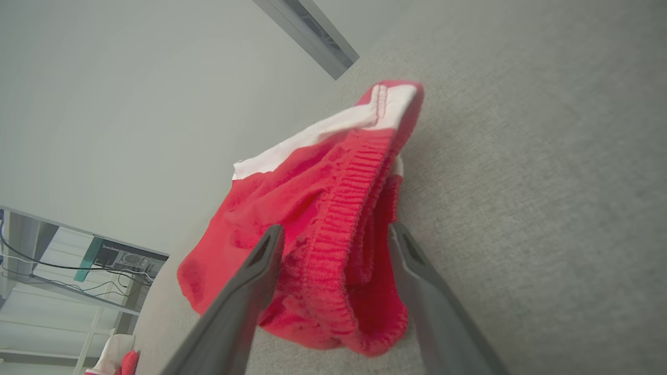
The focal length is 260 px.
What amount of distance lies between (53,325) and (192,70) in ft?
7.462

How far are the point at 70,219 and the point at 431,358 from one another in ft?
3.818

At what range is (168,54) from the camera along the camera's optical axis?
0.487 meters

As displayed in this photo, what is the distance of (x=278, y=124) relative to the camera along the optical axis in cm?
61.6

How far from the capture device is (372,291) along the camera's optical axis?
110mm

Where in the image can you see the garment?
[312, 219]

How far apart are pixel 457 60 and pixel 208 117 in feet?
1.914

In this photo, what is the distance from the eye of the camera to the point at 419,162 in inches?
5.38

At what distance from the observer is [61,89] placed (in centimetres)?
51.2

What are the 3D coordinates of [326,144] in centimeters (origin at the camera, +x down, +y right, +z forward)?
(-3.3, -0.3, 13.3)

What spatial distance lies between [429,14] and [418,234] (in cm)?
18.7

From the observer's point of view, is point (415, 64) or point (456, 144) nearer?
point (456, 144)

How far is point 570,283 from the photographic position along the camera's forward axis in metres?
0.077

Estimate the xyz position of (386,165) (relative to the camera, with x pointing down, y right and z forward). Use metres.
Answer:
(-0.018, 0.022, 0.107)

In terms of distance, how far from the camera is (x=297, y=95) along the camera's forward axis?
56.5cm

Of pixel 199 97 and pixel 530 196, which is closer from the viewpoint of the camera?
pixel 530 196

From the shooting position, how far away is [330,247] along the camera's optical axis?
3.60 inches

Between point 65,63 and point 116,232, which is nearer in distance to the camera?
point 65,63
